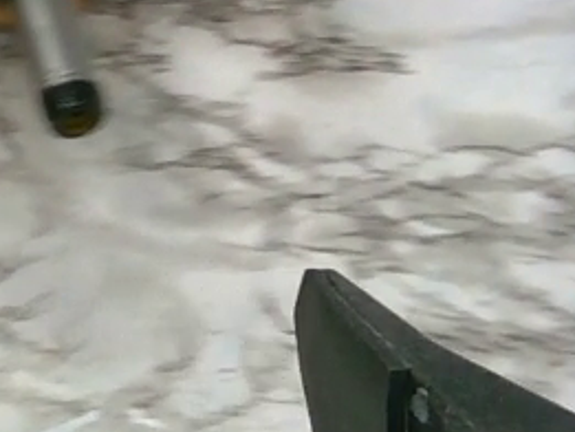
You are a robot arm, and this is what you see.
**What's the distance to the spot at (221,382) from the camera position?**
About 432 mm.

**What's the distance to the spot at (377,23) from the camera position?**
About 495 mm.

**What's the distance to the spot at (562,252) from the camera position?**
About 438 mm.

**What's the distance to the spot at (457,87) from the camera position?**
About 475 mm.

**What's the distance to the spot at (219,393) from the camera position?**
About 430 mm.

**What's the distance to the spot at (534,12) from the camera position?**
About 487 mm.

